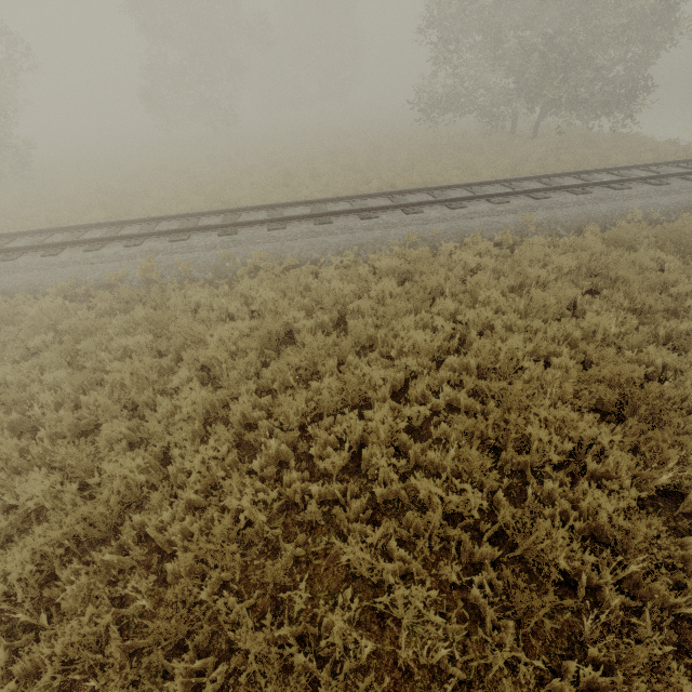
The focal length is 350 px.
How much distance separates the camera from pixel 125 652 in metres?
3.09

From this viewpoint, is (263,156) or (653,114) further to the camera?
(653,114)

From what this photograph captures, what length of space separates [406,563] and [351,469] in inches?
53.1

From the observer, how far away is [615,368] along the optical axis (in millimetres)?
4828

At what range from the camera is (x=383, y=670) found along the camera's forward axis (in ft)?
9.65

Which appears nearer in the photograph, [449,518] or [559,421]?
[449,518]

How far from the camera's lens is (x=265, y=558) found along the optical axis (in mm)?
3699

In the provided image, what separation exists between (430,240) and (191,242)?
6597 millimetres

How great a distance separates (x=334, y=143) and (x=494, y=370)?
2598cm

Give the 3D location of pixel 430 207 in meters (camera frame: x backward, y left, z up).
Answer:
(-10.89, -2.67, 4.37)

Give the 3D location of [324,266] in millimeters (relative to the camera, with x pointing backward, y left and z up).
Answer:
(-8398, 512, 1929)

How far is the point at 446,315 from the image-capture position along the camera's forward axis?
681 centimetres

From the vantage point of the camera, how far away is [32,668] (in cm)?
293

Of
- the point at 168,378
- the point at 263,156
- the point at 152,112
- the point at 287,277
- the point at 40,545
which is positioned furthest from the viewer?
the point at 152,112

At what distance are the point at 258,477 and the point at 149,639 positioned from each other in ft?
5.61

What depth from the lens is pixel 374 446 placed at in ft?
14.0

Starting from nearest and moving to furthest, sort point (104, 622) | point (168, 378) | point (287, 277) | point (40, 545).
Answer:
point (104, 622) → point (40, 545) → point (168, 378) → point (287, 277)

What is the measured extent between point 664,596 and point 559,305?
5037 mm

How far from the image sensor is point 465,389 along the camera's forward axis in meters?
5.13

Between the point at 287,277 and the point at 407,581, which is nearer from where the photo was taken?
the point at 407,581

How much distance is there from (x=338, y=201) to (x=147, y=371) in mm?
8588

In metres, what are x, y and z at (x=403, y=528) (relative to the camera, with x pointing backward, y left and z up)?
(-3.86, -0.65, -2.03)

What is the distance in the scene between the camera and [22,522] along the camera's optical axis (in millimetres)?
4180
